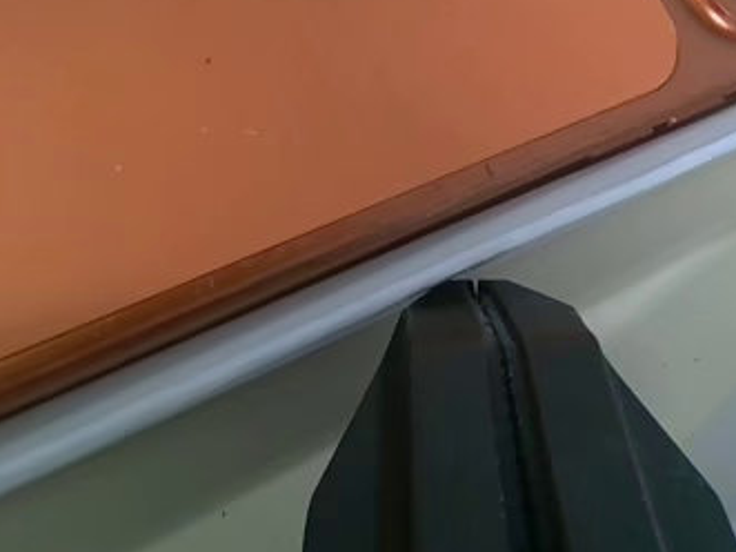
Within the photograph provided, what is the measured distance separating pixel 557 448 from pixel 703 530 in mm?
12

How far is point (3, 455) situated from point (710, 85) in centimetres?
9.0

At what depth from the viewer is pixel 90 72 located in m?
0.08

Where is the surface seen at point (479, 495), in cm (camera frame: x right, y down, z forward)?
(0.8, 1.6, 6.3)

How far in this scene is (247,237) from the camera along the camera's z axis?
0.08 metres

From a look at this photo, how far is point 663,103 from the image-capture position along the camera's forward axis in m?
0.10

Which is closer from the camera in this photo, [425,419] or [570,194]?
[425,419]

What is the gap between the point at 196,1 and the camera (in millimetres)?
87

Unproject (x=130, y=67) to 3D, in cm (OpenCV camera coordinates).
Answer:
(-2.3, -2.0, 8.4)

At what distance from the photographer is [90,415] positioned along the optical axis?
0.08 meters

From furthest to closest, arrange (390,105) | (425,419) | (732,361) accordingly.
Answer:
(732,361), (390,105), (425,419)

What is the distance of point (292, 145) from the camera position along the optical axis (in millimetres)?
86

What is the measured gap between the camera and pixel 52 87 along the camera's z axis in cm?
8.1

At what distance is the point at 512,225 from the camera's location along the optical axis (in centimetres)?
9.5

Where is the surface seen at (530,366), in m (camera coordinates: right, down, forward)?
(0.014, 0.008, 0.074)

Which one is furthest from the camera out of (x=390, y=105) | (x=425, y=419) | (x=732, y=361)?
(x=732, y=361)

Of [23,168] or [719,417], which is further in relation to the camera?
[719,417]

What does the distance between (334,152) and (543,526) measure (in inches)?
1.66

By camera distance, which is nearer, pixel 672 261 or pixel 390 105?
pixel 390 105

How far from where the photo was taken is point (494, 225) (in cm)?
9.4

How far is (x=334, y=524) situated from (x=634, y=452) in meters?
0.02
